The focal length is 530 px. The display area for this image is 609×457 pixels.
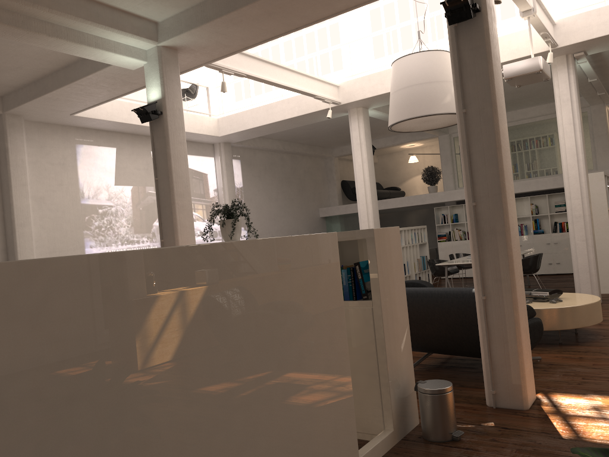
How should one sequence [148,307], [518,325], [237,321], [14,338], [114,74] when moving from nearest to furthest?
1. [14,338]
2. [148,307]
3. [237,321]
4. [518,325]
5. [114,74]

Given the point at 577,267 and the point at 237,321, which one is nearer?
the point at 237,321

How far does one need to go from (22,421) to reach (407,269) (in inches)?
506

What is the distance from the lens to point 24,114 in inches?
430

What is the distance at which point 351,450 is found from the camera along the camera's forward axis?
4054mm

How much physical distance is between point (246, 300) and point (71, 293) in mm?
1146

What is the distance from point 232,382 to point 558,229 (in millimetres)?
15459

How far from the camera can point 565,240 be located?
16.0m

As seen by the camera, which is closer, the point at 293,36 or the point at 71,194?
the point at 71,194

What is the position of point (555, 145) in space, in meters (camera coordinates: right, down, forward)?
(7.91, -2.62, 16.64)

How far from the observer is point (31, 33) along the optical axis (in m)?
6.68

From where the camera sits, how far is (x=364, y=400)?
189 inches

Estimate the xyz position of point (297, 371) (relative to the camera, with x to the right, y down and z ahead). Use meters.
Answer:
(-0.05, 0.97, 3.58)

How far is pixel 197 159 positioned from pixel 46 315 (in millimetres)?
13627

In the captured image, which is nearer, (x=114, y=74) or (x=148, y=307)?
(x=148, y=307)

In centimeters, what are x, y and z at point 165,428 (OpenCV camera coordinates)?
(-70, 100, 265)

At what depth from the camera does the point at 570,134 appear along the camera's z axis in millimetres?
10468

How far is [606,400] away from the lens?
5220mm

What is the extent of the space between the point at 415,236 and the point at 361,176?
298 cm

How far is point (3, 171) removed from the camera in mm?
10752

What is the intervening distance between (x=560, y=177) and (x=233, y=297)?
14.9 m

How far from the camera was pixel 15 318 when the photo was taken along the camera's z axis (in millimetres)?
2103

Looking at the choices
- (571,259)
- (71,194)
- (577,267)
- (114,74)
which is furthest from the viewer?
(571,259)
